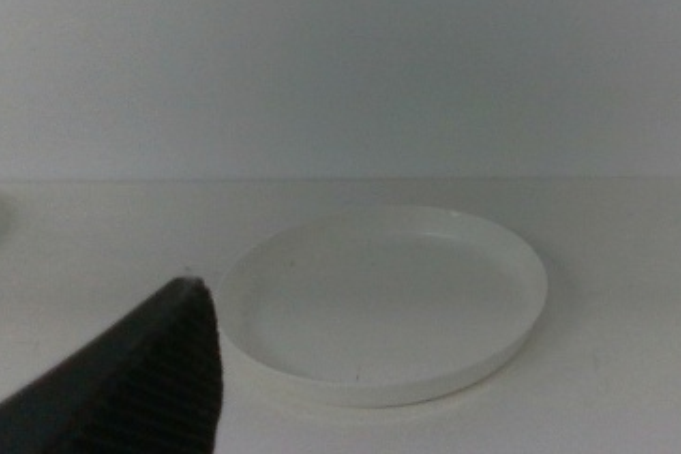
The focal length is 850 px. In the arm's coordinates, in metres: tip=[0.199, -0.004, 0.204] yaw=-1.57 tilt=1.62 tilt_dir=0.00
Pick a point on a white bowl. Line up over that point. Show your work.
White bowl: pixel (385, 299)
Going straight down, the gripper lands: below the picture
Offset right in the picture ≈ -0.041 m
Offset up in the picture ≈ 0.343 m
Picture right, in the arm's axes = (cos(yaw), sin(yaw)) = (cos(-1.57), sin(-1.57)) = (0.001, -1.000)
Picture up, in the arm's axes = (-sin(yaw), cos(yaw)) = (1.000, 0.001)
Move = offset right × picture right + offset up × picture up = -0.041 × (0.001, -1.000) + 0.343 × (1.000, 0.001) = (0.343, 0.041) m
New position = tip + move = (0.199, -0.004) + (0.343, 0.041) = (0.542, 0.037) m
Length of the move = √(0.343² + 0.041²) = 0.345 m
Already lined up (within 0.02 m)? 0.345 ≥ 0.02, so no
